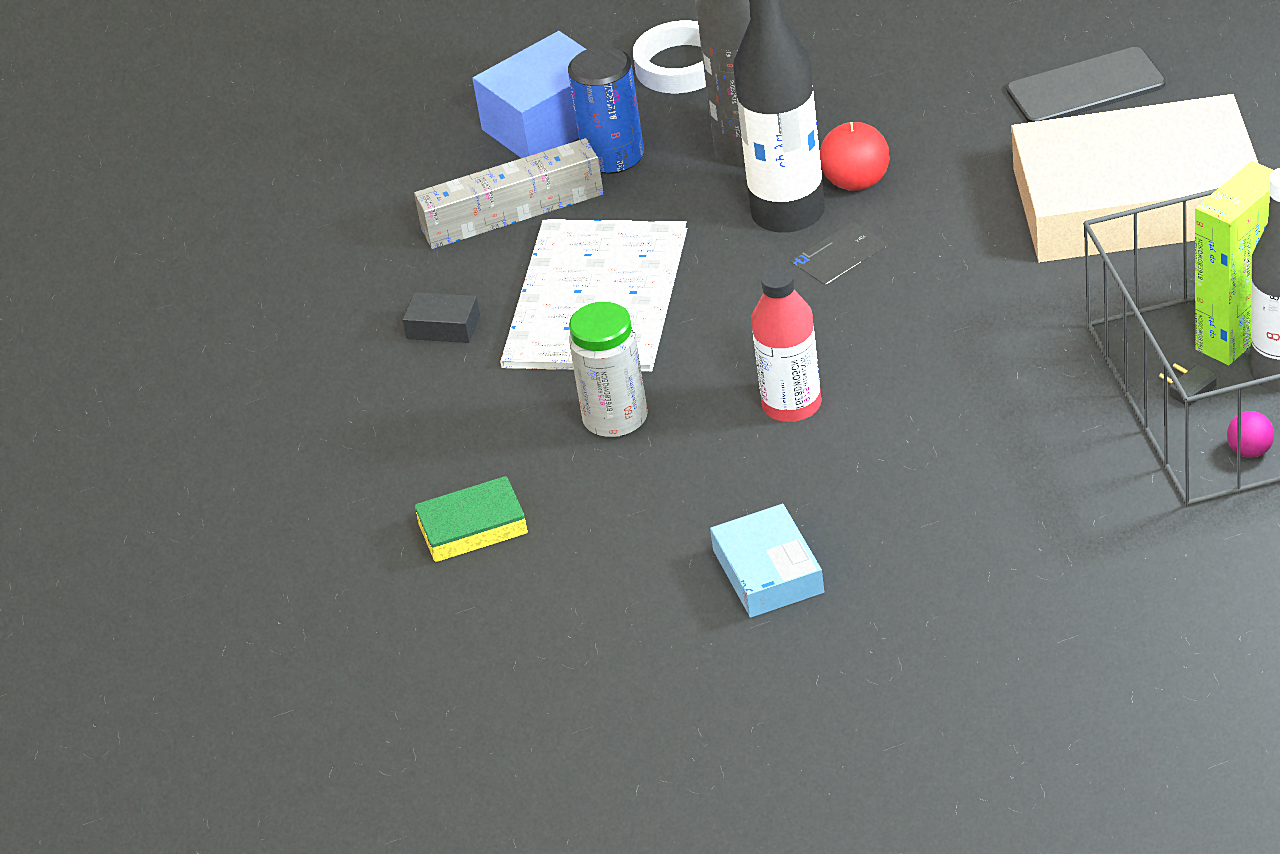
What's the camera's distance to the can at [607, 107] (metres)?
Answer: 3.37 metres
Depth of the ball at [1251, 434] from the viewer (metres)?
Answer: 2.97 metres
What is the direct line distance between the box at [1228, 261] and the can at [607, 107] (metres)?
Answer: 0.70 metres
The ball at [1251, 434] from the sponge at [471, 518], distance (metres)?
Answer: 0.72 metres
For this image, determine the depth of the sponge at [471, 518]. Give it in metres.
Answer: 3.03 metres
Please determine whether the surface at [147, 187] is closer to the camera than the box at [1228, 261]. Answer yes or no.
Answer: no
